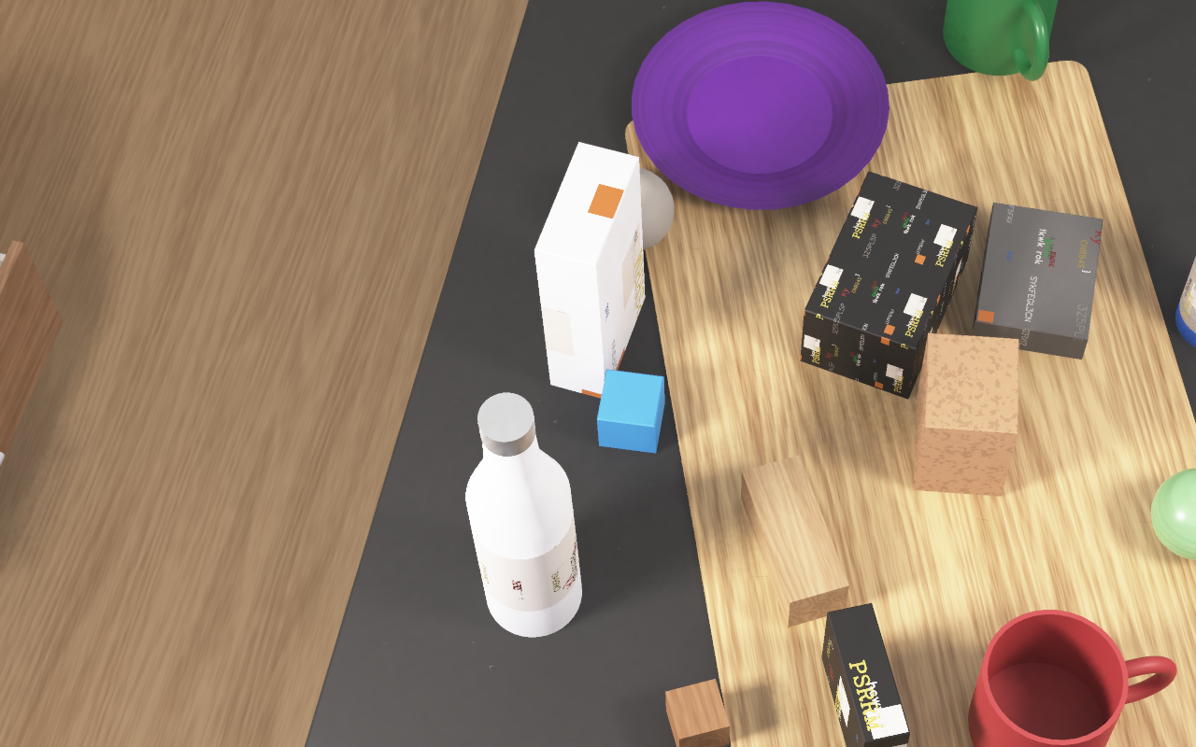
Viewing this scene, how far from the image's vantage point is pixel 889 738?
1.249 m

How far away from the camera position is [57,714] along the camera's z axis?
228.4 cm

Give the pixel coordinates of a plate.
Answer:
(760, 105)

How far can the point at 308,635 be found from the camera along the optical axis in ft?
7.599

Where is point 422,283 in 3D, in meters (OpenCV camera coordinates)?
(-0.200, -0.103, 2.525)

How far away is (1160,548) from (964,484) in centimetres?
12.7

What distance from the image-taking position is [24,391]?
225.4 cm

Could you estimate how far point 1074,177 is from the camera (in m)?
1.514

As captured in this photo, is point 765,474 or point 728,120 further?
point 728,120

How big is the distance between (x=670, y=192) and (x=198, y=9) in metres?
1.410

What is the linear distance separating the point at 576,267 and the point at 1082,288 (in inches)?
13.86

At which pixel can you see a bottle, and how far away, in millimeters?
(522, 524), 1236 millimeters

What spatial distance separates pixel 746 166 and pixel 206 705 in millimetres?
1033

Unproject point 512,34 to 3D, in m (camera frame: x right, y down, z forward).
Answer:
(-0.104, -0.414, 2.697)

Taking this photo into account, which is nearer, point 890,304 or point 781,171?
point 890,304

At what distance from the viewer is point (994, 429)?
52.14 inches

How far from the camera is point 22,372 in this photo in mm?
2240

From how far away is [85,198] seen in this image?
260.2 centimetres

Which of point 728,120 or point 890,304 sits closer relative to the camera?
point 890,304
